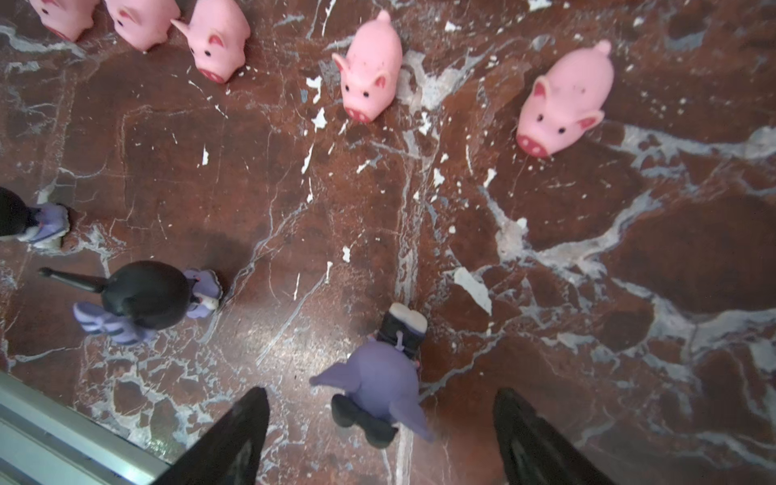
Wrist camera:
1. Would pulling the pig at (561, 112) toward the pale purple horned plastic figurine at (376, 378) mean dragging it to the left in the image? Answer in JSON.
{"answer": "yes"}
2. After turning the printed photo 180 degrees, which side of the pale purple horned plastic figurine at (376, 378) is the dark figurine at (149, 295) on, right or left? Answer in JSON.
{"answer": "right"}
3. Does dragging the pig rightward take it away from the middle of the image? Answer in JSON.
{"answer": "yes"}
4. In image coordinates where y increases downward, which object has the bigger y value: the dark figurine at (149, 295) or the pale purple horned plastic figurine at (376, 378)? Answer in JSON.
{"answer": "the pale purple horned plastic figurine"}
